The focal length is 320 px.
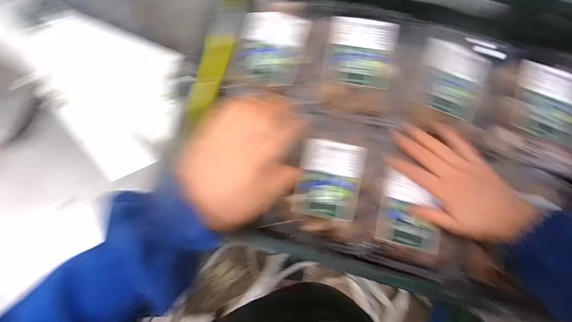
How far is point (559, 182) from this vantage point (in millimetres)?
425

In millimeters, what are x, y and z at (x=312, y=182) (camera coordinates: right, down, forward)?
(35, 28, 420)

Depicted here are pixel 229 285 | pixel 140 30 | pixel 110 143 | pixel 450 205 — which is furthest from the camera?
pixel 229 285

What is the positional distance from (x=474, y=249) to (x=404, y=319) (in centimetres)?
108.4

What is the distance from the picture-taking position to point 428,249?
16.06 inches

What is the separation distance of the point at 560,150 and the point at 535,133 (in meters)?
0.037

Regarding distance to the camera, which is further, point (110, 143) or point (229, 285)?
point (229, 285)

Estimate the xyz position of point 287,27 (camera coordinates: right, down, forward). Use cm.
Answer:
(0.3, -18.7, 44.7)

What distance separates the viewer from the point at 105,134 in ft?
1.975

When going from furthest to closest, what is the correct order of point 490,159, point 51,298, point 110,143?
point 110,143 > point 490,159 > point 51,298

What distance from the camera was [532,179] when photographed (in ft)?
1.430

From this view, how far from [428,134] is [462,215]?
0.365ft

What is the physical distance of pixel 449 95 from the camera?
43.0cm

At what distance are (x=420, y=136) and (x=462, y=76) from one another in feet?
0.349

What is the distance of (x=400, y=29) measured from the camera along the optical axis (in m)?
0.453

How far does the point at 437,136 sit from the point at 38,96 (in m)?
0.706

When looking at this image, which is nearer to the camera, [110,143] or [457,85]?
[457,85]

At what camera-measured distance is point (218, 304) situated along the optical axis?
53.59 inches

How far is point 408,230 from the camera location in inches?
16.36

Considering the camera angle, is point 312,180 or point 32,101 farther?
point 32,101

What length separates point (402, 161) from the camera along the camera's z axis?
1.421 ft

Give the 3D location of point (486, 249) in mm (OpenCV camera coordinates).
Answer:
(259, 114, 412)

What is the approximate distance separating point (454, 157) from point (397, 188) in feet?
0.263
